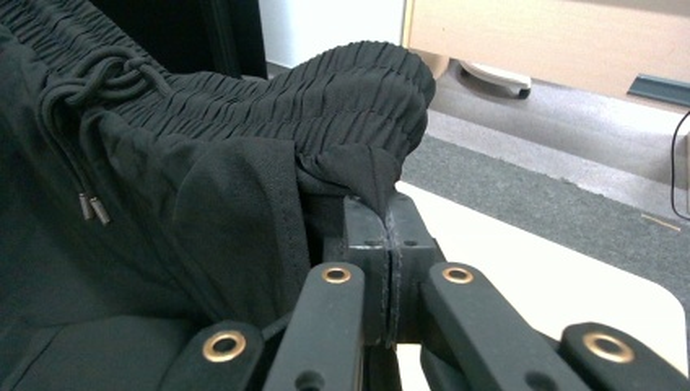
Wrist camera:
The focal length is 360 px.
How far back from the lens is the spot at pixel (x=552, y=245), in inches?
Roughly 15.0 in from the viewpoint.
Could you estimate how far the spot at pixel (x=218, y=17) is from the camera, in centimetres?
Around 137.4 cm.
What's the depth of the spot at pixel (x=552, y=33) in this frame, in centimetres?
111.3 cm.
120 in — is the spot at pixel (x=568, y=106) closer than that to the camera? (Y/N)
Y
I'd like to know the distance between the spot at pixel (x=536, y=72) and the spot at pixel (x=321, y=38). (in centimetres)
That's roughly 94.9 cm.
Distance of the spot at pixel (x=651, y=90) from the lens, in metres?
About 1.053 m.
